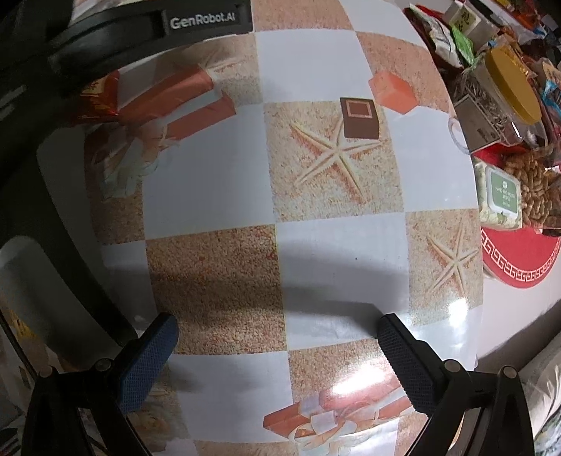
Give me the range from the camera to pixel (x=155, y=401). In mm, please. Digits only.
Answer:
122
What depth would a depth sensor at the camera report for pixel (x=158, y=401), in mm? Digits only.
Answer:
122
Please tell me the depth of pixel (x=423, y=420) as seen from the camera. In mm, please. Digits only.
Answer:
123
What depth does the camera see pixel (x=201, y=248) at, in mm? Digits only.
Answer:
129
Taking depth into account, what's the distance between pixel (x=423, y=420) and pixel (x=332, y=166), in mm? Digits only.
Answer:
219
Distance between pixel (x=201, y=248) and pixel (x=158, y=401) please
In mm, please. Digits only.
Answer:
124
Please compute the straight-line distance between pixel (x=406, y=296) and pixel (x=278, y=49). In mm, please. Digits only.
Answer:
190
